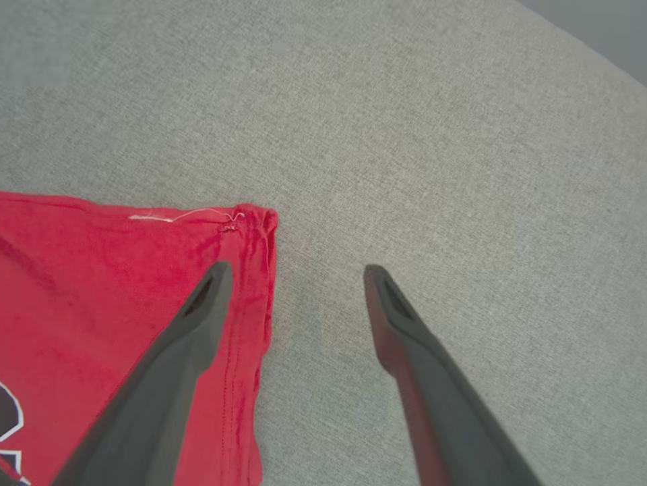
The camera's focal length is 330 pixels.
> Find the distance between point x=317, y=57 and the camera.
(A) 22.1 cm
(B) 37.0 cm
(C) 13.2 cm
A
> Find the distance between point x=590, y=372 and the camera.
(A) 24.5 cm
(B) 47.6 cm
A
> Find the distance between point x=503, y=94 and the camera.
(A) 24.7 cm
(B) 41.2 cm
A
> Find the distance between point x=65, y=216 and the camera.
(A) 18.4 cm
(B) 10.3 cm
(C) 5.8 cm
A
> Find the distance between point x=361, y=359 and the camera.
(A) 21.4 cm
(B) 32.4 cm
A
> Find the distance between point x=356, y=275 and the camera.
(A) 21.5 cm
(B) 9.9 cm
A
